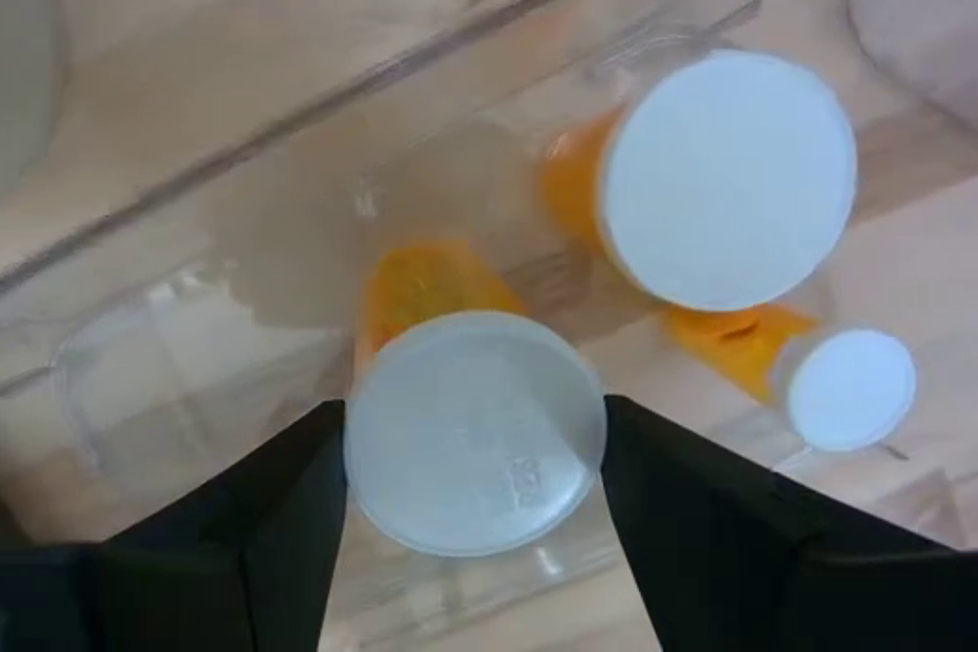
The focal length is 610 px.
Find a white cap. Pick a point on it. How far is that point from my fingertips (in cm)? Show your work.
Where the fingertips would meet: at (470, 426), depth ~ 11.0 cm
White cap: at (476, 420), depth ~ 10.3 cm
Ahead = object depth - fingertip depth = 10.3 - 11.0 = -0.7 cm
Right of the fingertips ~ 0.1 cm
Down from the fingertips ~ -0.2 cm
Total distance = sqrt(ahead**2 + right**2 + down**2) = sqrt((-0.7)**2 + 0.1**2 + (-0.2)**2) = 0.7 cm
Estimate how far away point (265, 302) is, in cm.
18.2
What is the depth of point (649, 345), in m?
0.19
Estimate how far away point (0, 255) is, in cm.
17.7
